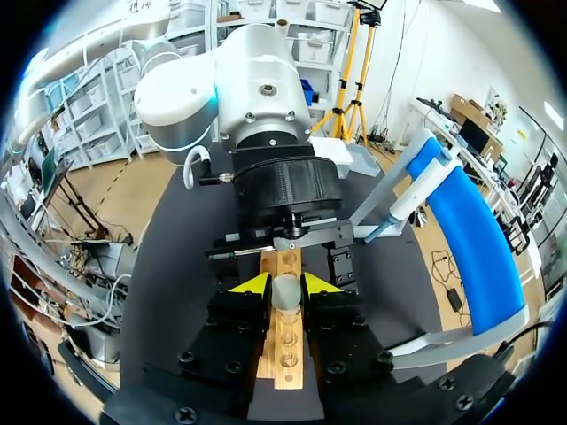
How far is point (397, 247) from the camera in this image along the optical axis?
38.3 centimetres

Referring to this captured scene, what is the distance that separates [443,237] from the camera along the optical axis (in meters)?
1.318

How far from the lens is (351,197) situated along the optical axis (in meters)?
0.482

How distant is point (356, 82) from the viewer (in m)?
1.451

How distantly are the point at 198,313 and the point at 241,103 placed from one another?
33.5 cm

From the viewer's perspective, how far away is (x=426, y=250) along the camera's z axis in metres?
1.239

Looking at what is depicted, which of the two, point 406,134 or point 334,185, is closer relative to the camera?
point 334,185

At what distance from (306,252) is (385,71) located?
245.7cm

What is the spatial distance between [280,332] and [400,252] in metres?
0.331

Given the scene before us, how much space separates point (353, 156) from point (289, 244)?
534mm

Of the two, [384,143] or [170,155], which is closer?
[170,155]

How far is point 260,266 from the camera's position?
12.99 inches

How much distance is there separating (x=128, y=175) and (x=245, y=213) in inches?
96.83

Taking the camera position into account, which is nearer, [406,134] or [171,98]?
[171,98]

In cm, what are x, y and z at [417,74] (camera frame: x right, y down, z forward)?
(176.8, -178.3, 157.3)

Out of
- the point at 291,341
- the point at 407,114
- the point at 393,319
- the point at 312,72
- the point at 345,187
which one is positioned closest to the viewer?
the point at 291,341

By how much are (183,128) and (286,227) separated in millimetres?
182

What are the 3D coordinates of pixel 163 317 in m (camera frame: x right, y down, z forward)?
(-0.235, 0.211, 0.250)

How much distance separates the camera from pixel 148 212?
1.323 metres

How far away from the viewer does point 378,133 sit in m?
2.317

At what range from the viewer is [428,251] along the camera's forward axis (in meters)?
1.232

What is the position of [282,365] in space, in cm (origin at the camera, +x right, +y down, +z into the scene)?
(-0.6, 19.7, 16.9)

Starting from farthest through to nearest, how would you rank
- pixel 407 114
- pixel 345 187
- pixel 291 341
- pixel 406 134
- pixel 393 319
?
pixel 406 134
pixel 407 114
pixel 345 187
pixel 393 319
pixel 291 341
